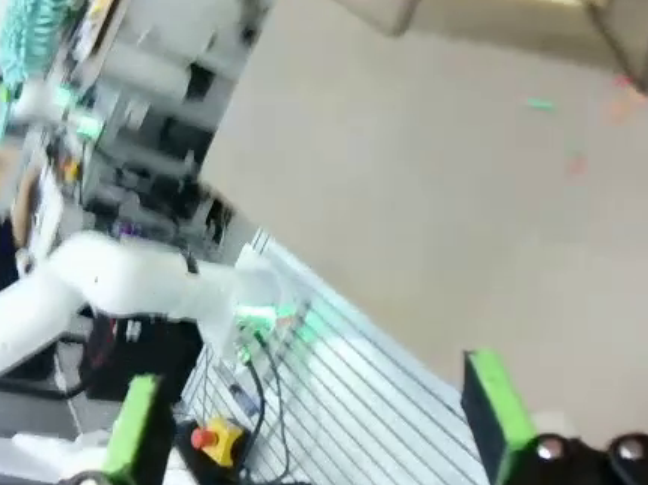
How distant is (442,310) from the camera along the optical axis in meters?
0.615

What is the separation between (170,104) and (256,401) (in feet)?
5.625

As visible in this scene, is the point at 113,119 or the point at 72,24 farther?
the point at 72,24

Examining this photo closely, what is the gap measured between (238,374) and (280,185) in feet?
1.382

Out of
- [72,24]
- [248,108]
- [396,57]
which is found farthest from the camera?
[72,24]

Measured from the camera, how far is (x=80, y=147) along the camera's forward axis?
210.9cm

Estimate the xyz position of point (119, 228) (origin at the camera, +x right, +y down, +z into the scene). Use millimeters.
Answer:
(-921, -54, 2320)

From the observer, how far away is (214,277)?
97.6 cm

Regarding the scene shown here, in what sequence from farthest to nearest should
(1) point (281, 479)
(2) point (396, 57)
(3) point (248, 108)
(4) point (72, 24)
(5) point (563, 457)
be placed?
(4) point (72, 24)
(3) point (248, 108)
(1) point (281, 479)
(2) point (396, 57)
(5) point (563, 457)

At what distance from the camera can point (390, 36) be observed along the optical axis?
77.2cm

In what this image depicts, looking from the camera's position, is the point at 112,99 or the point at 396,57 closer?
the point at 396,57

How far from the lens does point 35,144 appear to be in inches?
109.40

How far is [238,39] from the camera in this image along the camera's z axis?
10.893 feet

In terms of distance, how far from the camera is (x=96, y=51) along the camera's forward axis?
193.7 cm

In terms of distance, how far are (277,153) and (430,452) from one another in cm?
54.7

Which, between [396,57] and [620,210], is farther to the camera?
[396,57]

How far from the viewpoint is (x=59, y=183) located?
7.302 feet

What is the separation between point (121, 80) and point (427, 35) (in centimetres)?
180.1

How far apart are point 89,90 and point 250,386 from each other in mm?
1936

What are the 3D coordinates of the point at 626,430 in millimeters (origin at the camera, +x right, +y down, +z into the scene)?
(280, 177, 428)

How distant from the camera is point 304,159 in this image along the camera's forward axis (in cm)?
86.2

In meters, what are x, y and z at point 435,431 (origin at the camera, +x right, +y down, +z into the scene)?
(0.163, 0.276, 0.746)

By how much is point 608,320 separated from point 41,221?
240.0cm
